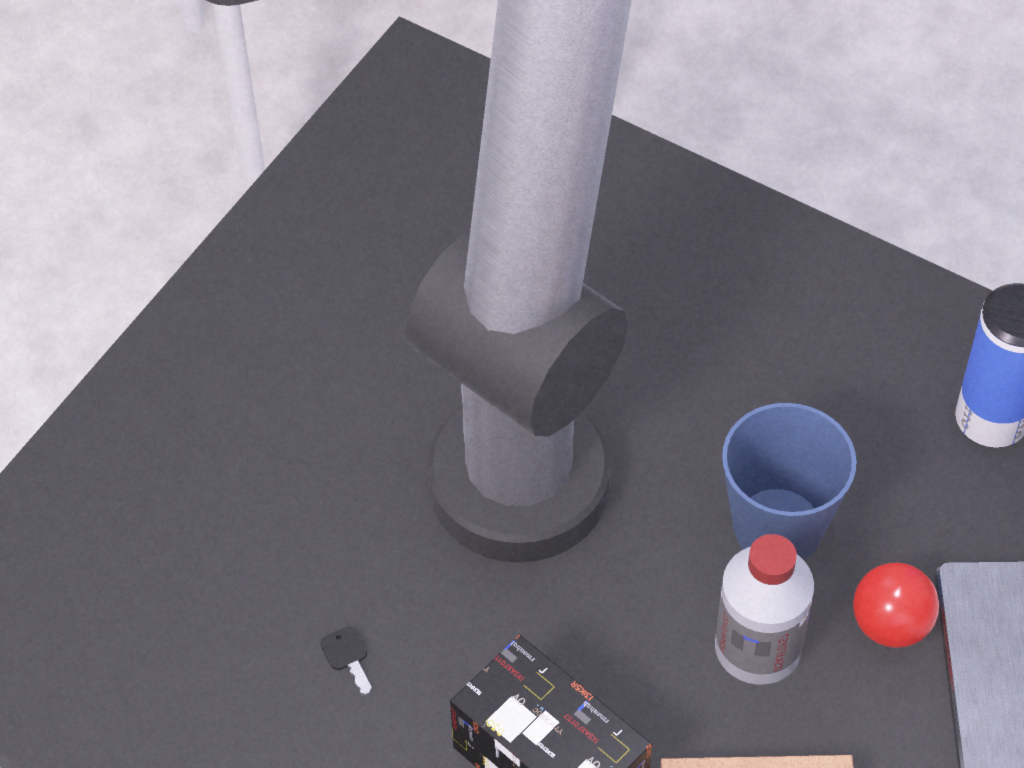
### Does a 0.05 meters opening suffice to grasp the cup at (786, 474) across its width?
no

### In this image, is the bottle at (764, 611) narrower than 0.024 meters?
no

